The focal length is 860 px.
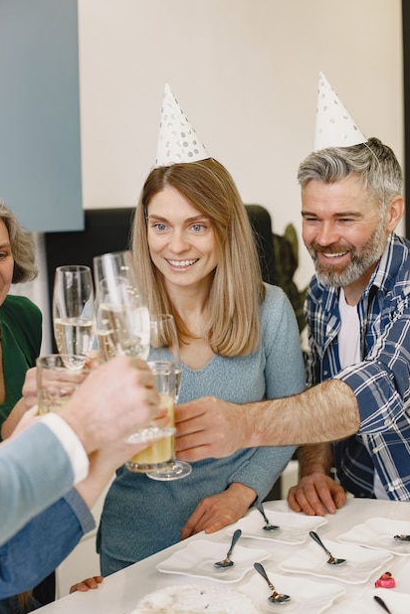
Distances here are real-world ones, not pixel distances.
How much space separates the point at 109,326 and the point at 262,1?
10.4ft

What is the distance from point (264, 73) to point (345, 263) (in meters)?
2.10

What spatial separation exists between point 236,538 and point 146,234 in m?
0.81

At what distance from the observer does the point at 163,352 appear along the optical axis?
1680mm

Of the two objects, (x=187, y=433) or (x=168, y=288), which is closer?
(x=187, y=433)

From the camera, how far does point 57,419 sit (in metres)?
1.01

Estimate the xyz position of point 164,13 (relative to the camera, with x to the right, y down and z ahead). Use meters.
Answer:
(-0.16, -1.20, 3.48)

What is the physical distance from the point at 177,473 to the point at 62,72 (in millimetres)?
1769

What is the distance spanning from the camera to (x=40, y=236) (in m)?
3.02

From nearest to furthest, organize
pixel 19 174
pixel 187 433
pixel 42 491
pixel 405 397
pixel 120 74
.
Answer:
pixel 42 491, pixel 187 433, pixel 405 397, pixel 19 174, pixel 120 74

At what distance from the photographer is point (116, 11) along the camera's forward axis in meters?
3.26

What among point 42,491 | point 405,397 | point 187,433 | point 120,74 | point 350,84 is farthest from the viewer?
point 350,84

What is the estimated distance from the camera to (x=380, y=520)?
172cm

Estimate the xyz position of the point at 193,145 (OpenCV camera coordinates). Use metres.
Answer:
(-0.03, -0.39, 2.08)

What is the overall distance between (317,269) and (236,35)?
200 cm

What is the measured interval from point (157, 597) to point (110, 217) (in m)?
1.97

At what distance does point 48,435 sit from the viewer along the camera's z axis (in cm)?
100

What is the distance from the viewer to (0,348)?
204 cm

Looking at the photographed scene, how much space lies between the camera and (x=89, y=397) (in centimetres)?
102

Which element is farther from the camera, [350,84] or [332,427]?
[350,84]

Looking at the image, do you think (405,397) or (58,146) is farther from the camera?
(58,146)

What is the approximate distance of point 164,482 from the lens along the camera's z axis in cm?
196

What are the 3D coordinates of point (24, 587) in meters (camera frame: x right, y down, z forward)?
(-0.23, 0.36, 1.10)
